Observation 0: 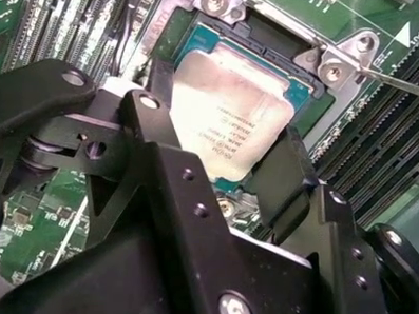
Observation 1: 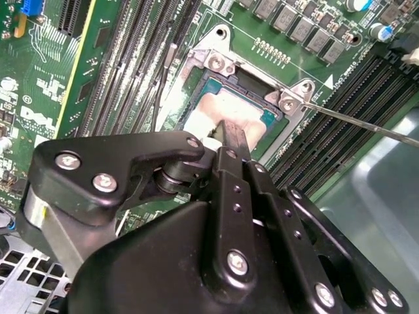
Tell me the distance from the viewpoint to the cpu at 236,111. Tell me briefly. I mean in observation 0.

Maybe 148 mm.

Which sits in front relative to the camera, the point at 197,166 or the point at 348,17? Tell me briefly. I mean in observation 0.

the point at 197,166

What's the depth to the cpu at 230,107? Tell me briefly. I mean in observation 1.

Roughly 147 mm from the viewpoint.

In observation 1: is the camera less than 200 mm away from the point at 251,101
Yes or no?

yes

